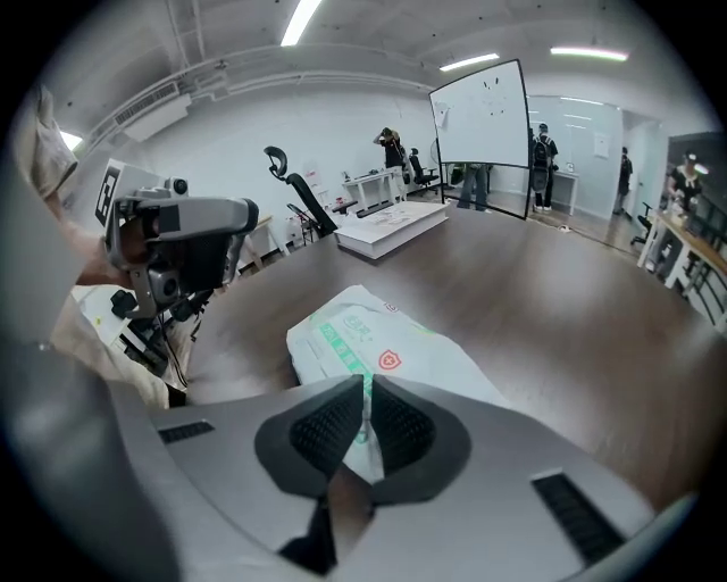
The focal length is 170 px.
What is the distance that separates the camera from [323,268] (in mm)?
366

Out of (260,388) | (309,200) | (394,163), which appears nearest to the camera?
(260,388)

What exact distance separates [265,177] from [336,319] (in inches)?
132.22

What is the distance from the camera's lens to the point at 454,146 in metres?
1.441

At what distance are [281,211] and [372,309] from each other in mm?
3305

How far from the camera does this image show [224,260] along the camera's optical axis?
0.138 m

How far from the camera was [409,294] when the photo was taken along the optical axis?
0.243 metres

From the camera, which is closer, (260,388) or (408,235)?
(260,388)

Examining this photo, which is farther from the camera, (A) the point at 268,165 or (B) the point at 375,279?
(A) the point at 268,165

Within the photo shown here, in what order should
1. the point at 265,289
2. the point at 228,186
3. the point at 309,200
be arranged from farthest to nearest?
the point at 228,186
the point at 309,200
the point at 265,289

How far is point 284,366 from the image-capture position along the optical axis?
19.4 cm

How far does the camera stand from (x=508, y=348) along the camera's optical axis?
14.5 centimetres

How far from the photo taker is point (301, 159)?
8.150 feet

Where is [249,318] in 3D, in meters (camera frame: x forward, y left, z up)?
(0.289, 0.227, -0.051)

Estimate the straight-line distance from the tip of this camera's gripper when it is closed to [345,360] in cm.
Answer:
2.7

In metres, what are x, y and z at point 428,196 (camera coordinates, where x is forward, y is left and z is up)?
(3.829, -1.520, 2.408)

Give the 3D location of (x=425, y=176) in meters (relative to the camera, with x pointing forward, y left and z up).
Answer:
(3.711, -1.440, 2.902)

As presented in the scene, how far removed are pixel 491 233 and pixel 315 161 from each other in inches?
135.91

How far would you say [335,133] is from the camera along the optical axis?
2548mm

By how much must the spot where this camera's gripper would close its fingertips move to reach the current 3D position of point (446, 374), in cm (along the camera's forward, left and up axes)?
(0.1, -6.2, -0.4)

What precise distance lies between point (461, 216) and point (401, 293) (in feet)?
1.168

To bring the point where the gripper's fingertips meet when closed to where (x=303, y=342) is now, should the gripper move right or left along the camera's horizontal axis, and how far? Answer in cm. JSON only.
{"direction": "left", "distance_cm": 5.7}

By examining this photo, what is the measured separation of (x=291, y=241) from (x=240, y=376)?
3.301 metres

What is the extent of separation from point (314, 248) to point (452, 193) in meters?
4.448

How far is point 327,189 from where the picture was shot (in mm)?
2970

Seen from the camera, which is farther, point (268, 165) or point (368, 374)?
point (268, 165)

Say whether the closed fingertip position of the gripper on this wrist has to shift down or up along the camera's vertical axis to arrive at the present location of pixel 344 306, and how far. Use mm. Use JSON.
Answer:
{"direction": "up", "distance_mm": 38}
